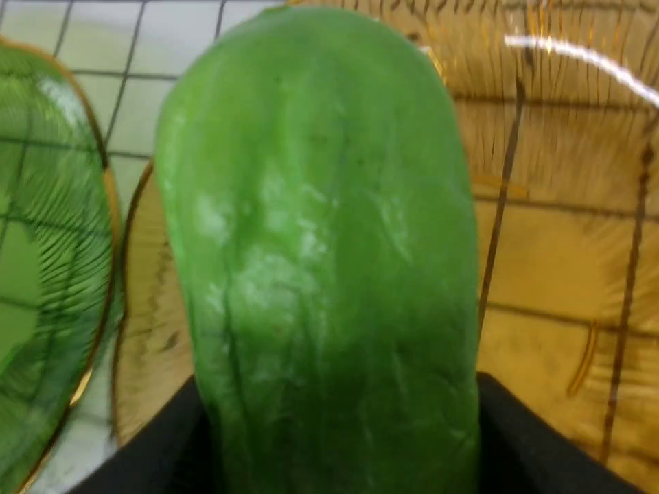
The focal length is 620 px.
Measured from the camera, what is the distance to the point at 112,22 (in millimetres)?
320

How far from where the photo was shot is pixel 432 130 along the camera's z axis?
8.4cm

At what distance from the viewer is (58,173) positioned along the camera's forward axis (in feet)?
0.97

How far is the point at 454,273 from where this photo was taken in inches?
3.29

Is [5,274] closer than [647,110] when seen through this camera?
No

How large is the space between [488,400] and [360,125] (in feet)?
0.17

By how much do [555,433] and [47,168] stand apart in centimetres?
27.7

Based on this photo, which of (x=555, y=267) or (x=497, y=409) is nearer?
(x=497, y=409)

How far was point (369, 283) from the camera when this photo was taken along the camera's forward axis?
0.08 m

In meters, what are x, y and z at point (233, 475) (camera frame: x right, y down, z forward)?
(-0.014, 0.033, 0.089)

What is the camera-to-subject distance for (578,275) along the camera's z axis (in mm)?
238

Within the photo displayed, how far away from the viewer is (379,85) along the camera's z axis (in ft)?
0.27

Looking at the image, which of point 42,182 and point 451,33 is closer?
point 451,33

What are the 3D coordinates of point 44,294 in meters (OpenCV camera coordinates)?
(-0.133, 0.022, 0.289)

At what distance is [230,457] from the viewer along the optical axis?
8.9 centimetres

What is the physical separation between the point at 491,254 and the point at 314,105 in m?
0.18

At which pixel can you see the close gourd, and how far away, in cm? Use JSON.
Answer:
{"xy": [320, 240], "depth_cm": 7.8}

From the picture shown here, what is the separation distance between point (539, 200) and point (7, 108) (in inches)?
10.23
